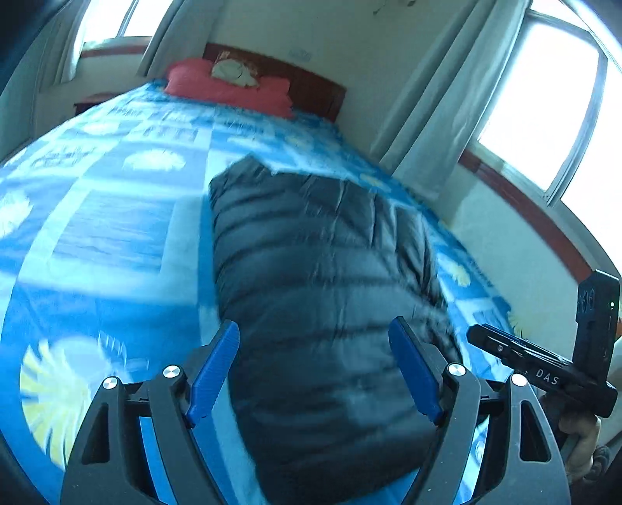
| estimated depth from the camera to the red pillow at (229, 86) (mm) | 1038 |
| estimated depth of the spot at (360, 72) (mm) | 1426 |
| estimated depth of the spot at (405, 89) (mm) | 864 |
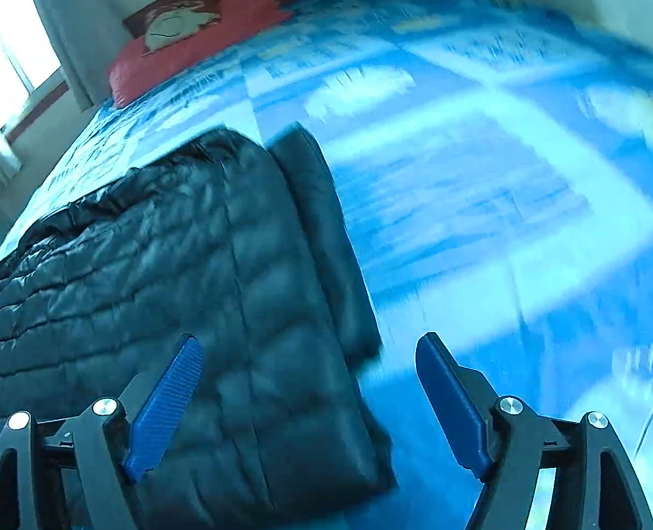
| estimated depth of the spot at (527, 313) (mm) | 144 |
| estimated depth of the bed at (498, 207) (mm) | 188 |
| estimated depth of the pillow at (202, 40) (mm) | 1006 |
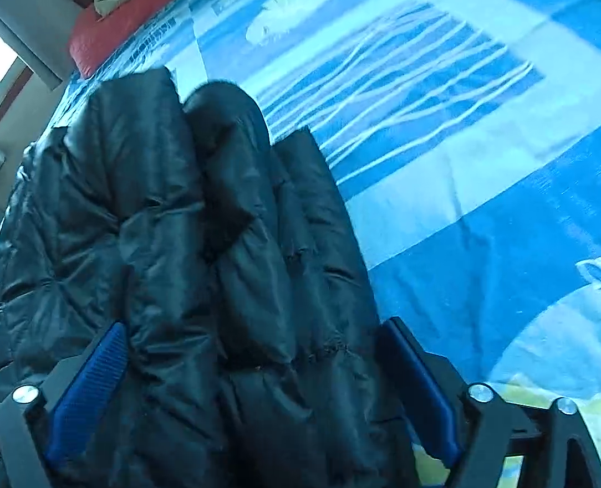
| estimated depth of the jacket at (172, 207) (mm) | 128 |
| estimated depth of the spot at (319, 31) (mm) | 257 |
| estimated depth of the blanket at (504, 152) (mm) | 130 |
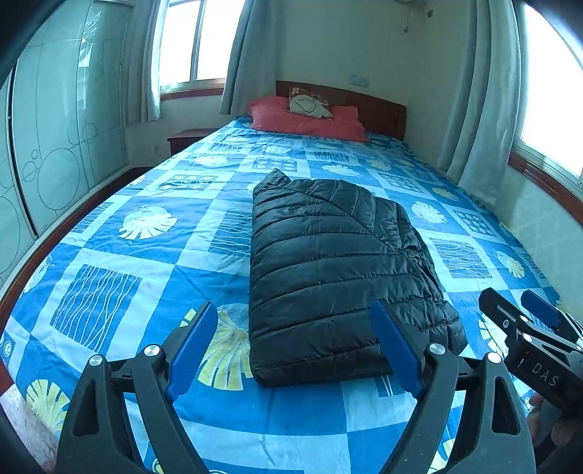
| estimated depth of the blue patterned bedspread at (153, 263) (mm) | 314 |
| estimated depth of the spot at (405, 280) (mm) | 218 |
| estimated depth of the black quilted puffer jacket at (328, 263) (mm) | 242 |
